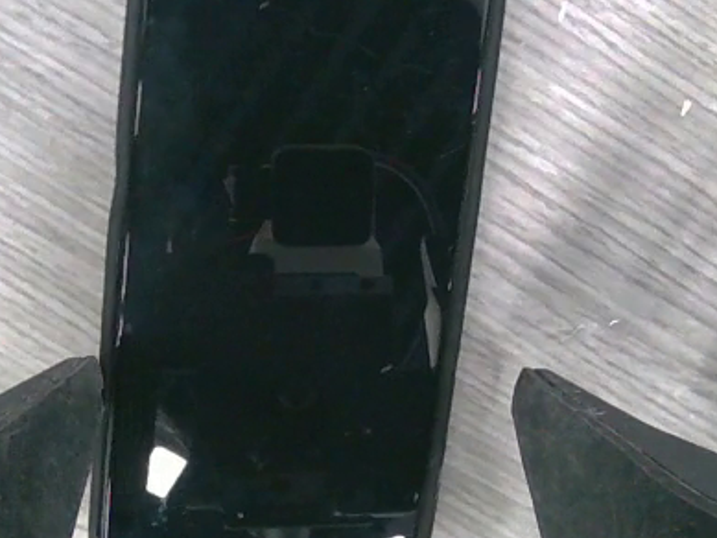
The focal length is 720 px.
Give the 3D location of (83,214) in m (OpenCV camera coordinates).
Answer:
(-0.061, -0.012, 0.157)

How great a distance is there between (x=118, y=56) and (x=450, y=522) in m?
0.130

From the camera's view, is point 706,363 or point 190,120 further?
point 706,363

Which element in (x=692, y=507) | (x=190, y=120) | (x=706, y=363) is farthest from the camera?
(x=706, y=363)

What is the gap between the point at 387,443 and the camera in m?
0.160

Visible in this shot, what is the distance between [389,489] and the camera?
161mm

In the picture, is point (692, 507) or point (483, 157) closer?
point (692, 507)

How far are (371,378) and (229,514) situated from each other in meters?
0.045

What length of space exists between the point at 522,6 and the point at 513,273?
5.8 centimetres

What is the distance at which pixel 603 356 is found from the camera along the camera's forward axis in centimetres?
16.8

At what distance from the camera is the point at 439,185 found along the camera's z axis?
15.4 cm

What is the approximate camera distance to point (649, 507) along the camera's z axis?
9.1 centimetres

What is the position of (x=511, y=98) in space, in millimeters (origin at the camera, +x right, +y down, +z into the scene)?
(33, -37, 161)

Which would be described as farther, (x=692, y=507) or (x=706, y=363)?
(x=706, y=363)

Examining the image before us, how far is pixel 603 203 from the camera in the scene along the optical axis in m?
0.165

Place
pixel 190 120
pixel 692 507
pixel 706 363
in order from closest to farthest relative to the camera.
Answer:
pixel 692 507 → pixel 190 120 → pixel 706 363

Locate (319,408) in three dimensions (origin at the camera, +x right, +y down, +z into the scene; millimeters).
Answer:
(-9, 31, 158)

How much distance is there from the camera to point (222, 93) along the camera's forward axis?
0.149 m

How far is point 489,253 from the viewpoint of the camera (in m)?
0.164

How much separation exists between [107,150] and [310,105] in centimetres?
4.6

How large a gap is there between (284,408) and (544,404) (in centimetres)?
5.6

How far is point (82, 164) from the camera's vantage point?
0.156 meters

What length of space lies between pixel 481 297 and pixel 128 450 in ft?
0.283
